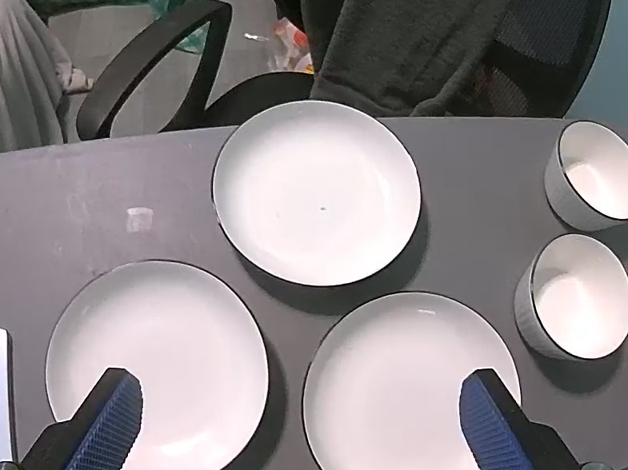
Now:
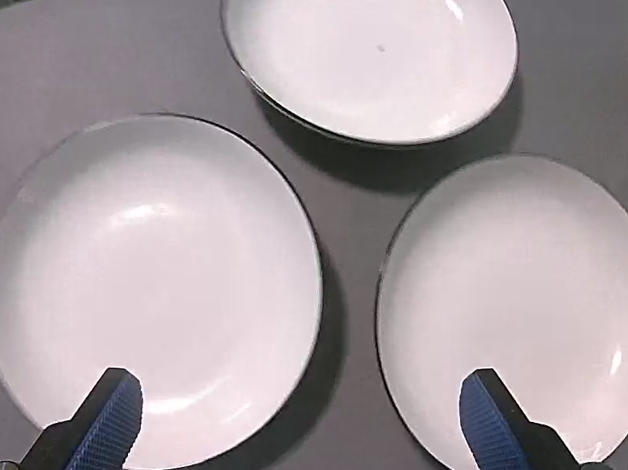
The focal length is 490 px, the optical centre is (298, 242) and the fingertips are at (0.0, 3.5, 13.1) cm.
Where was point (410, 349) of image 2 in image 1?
[329, 425]
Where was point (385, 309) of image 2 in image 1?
[309, 396]
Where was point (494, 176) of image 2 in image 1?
[393, 306]
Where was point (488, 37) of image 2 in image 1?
[401, 202]
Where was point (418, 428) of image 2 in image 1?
out of view
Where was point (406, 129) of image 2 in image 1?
[331, 276]
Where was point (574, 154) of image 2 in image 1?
[461, 284]
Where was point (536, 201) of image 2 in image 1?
[422, 324]
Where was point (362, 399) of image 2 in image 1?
[296, 455]
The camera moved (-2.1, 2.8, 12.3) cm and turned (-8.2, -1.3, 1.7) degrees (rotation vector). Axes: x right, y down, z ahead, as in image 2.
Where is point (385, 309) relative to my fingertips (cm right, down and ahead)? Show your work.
Match in image 1: (309, 396)
Lens distortion: small
Without the rotation = (309, 396) rotated by (8.2, 1.3, -1.7) degrees = (323, 321)
Parallax in x = 323 - 385 = -62 px
Pixels from centre = 323 - 298 = 25 px
Depth = (focal length × move right - pixels from centre × move ahead) / parallax = (490 × (-2.1) - 25 × 12.3) / (-62) = (-1029 - 307.5) / (-62) = -1336.5 / (-62) = 21.6 cm
Right of the camera = (x - centre x) × depth / focal length = (385 - 298) × 21.6 / 490 = 3.8 cm
Down from the camera = (y - centre y) × depth / focal length = (309 - 242) × 21.6 / 490 = 3.0 cm
From the fingertips = (right, down, depth) - fingertips = (3.8, 3.0, 21.6) - (0.0, 3.5, 13.1) = (3.8, -0.5, 8.5) cm
Would the fingertips close on that exact spot? no
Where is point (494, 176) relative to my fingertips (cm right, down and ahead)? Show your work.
Match in image 1: (393, 306)
Lens distortion: too large to triangulate
Depth ≈ 23.2 cm
Right of the camera ≈ 9.9 cm
Down from the camera ≈ -3.4 cm
From the fingertips = (right, down, depth) - fingertips = (9.9, -3.4, 23.2) - (0.0, 3.5, 13.1) = (9.9, -6.9, 10.1) cm
Would the fingertips close on that exact spot? no
